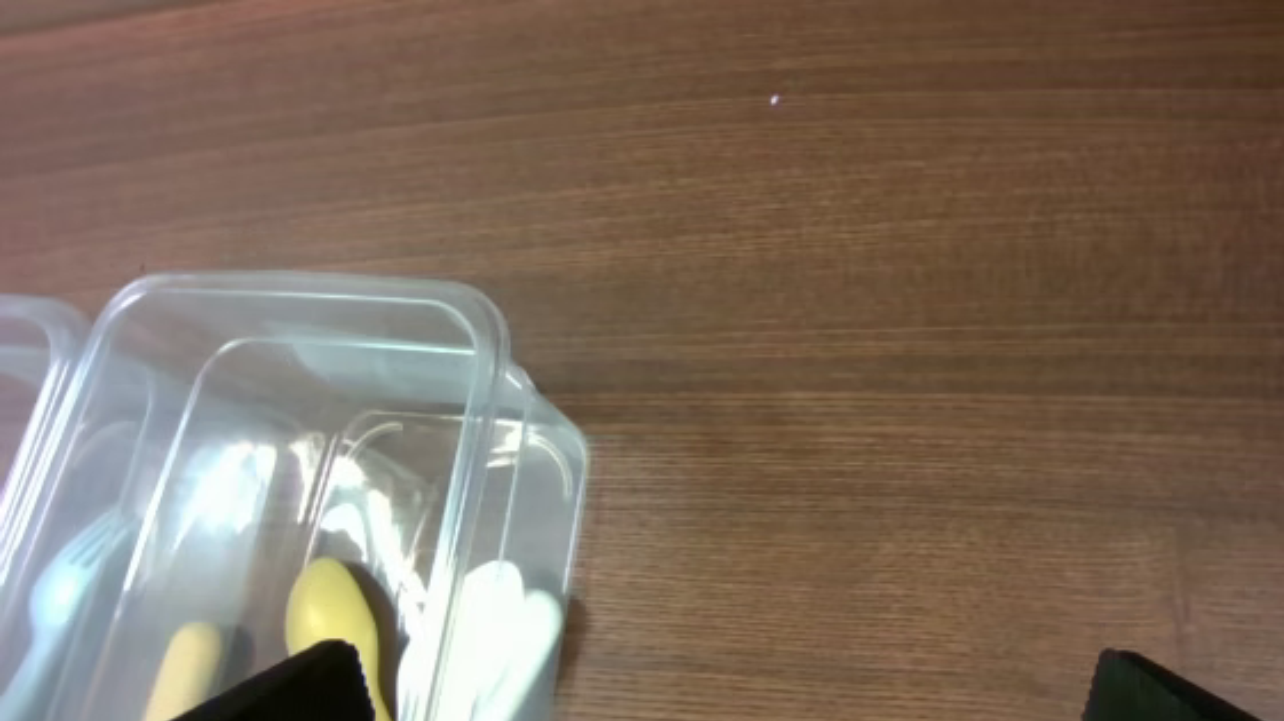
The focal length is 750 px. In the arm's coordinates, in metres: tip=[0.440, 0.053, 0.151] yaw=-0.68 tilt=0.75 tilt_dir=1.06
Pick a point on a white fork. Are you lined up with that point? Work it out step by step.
White fork: pixel (69, 575)
Spot straight below the gripper: (800, 659)
Gap right in the image ≈ -0.291 m
Gap up in the image ≈ 0.029 m
Image right, in the arm's axes = (cos(yaw), sin(yaw)) = (cos(-0.68), sin(-0.68)) = (0.778, -0.629)
Image up, in the arm's axes = (-sin(yaw), cos(yaw)) = (0.629, 0.778)
Move = gap right · image right + gap up · image up = -0.291 · (0.778, -0.629) + 0.029 · (0.629, 0.778) = (-0.208, 0.206) m
New position = tip + move = (0.440, 0.053) + (-0.208, 0.206) = (0.232, 0.259) m
Length of the move = √((-0.208)² + 0.206²) = 0.293 m
Lined up (within 0.02 m)? 0.293 ≥ 0.02, so no
